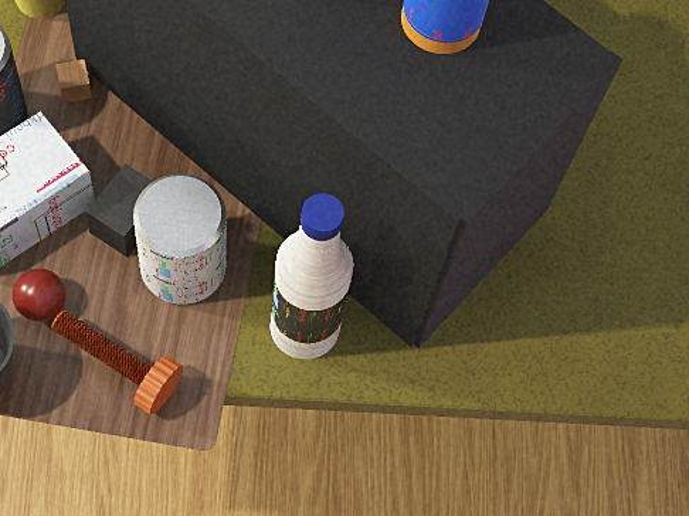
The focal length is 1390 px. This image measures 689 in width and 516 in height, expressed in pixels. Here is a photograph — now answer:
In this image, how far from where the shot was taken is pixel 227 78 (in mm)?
1068

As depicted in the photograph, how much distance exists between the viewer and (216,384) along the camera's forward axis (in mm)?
1172

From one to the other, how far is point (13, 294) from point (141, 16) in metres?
0.255

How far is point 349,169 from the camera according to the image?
102.8 centimetres

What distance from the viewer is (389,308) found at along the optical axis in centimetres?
117.1

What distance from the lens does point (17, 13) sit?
1.300 metres

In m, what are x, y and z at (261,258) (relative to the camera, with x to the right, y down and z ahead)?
(-0.073, 0.001, 1.222)

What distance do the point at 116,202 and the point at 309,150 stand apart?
0.699 feet

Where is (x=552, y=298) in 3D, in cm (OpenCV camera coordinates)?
(18.3, 3.6, 122.9)

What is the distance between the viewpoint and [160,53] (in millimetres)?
1125

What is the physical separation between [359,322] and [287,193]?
0.449ft

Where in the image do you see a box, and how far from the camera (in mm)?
(10, 194), 1154 mm

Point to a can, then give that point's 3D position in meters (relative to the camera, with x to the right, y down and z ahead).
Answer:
(180, 238), at (-0.130, -0.015, 1.103)

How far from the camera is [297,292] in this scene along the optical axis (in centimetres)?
106.0

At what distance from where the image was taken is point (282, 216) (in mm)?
1193

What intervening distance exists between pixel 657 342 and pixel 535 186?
0.214 meters
